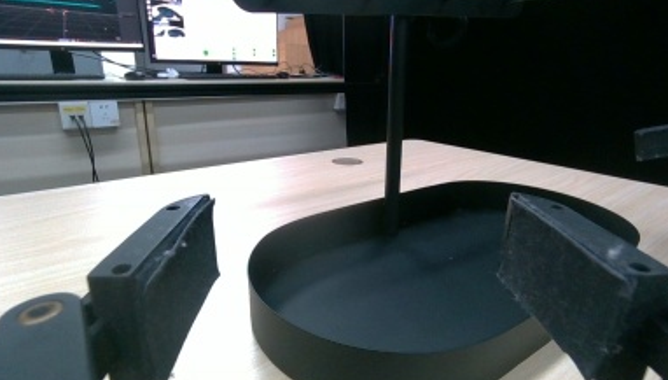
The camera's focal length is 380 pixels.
depth reading for the spot at pixel 135,27 ... 1.54 meters
the spot at pixel 618,375 range from camera ... 0.07 meters
the spot at pixel 436,95-the spot at pixel 189,351 closer to camera ... the spot at pixel 189,351
less depth (the spot at pixel 79,58 vs the spot at pixel 315,372) ... the spot at pixel 315,372
viewer distance to the spot at pixel 448,132 ... 1.28 meters
the spot at pixel 189,351 distance from the spot at pixel 79,58 ... 1.79 meters
line length the spot at pixel 315,372 to the spot at pixel 436,95 ... 1.26 meters
